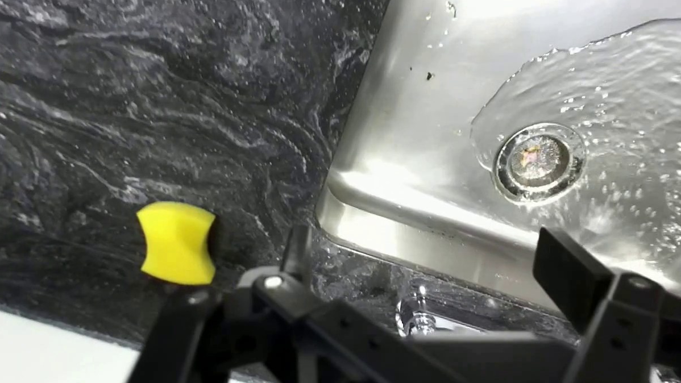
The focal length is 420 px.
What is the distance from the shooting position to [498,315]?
0.494m

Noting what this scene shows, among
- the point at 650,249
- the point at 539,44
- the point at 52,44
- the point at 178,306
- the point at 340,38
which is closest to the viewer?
the point at 178,306

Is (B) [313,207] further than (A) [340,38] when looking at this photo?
Yes

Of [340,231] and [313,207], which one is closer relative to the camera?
[313,207]

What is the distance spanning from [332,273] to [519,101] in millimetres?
309

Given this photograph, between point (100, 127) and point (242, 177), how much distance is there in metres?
0.147

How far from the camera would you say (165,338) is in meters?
0.093

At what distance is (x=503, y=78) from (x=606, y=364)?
1.554 ft

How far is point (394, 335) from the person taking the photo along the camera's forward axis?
86mm

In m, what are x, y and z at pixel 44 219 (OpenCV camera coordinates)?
(-0.337, 0.032, 0.477)

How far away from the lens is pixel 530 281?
1.826 ft

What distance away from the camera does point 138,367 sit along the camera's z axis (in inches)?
3.32

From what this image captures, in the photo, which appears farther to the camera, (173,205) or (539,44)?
(539,44)

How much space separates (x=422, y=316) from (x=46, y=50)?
1.526 ft

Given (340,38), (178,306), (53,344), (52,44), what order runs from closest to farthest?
(178,306)
(340,38)
(52,44)
(53,344)

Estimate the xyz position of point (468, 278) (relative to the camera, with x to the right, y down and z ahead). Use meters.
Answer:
(0.157, 0.107, 0.510)

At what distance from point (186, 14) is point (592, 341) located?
375mm

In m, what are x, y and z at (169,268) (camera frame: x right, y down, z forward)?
(-0.183, 0.082, 0.446)

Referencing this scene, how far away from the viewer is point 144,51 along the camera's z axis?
0.377m

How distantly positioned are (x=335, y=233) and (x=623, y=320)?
402mm

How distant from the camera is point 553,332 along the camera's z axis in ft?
1.639

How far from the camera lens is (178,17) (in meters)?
0.360

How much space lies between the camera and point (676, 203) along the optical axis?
1.794 ft
